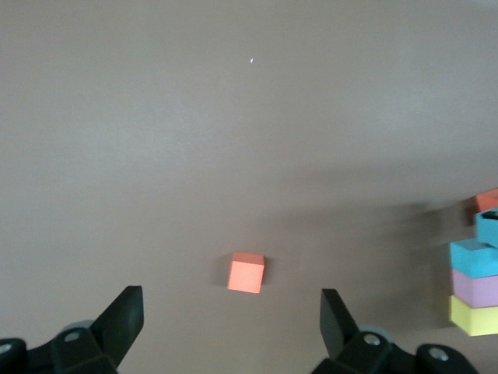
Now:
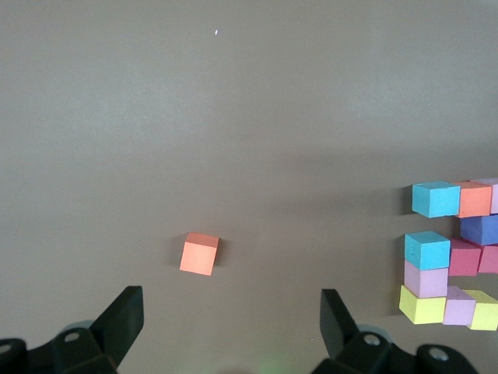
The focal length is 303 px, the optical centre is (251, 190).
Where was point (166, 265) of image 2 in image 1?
[215, 284]
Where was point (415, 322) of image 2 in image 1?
[470, 333]
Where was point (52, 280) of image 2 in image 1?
[104, 305]
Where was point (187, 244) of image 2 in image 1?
[234, 263]
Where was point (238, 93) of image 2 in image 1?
[275, 115]
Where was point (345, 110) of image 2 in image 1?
[379, 123]
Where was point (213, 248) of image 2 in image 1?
[261, 267]
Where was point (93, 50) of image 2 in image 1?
[140, 86]
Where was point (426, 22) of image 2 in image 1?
[453, 33]
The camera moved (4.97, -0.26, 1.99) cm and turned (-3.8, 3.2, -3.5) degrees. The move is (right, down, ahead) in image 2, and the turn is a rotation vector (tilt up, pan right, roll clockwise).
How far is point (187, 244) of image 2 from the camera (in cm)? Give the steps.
In image 1: (234, 263)
Lens distortion: small
Without the rotation = (234, 263) rotated by (3.8, -3.2, 3.5) degrees = (214, 241)
Parallax in x = 214 - 187 = 27 px
Pixels from centre = 214 - 251 = -37 px
Depth = (focal length × move right - pixels from centre × move ahead) / parallax = (303 × 4.97 - (-37) × 1.99) / 27 = (1505.91 - (-73.63)) / 27 = 1579.54 / 27 = 58.5 cm
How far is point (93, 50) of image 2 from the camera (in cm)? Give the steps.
In image 1: (140, 86)
Lens distortion: small
Without the rotation = (140, 86) rotated by (3.8, -3.2, 3.5) degrees = (125, 53)
Parallax in x = 125 - 93 = 32 px
Pixels from centre = 125 - 251 = -126 px
Depth = (focal length × move right - pixels from centre × move ahead) / parallax = (303 × 4.97 - (-126) × 1.99) / 32 = (1505.91 - (-250.74)) / 32 = 1756.65 / 32 = 54.9 cm
